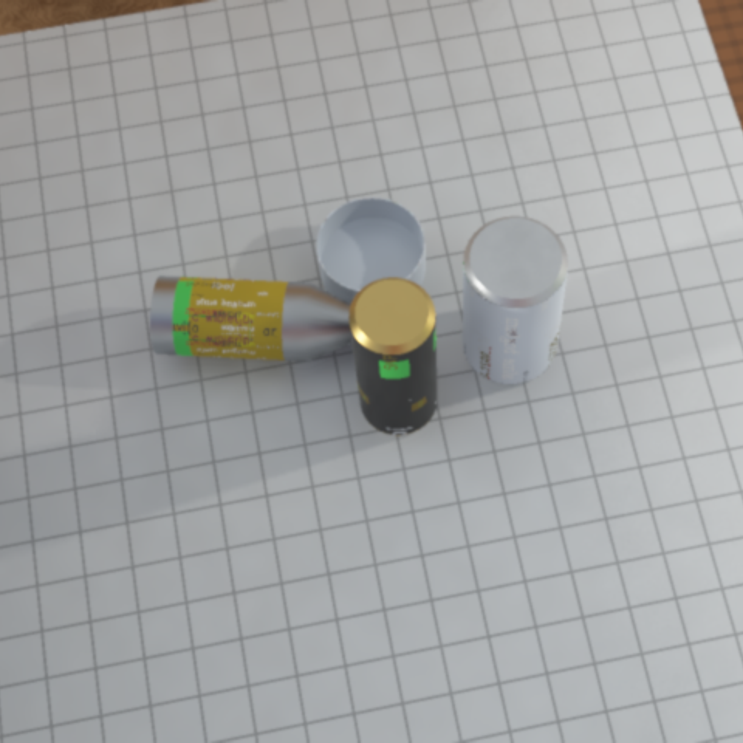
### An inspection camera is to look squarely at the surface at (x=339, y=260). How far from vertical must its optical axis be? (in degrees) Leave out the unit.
0

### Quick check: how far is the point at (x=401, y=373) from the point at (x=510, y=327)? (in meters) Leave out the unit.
0.079

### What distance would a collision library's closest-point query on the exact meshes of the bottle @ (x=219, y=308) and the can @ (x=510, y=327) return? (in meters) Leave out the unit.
0.060

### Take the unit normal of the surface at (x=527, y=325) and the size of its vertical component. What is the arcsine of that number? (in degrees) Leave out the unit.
0

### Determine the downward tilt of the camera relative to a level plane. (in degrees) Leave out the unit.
65

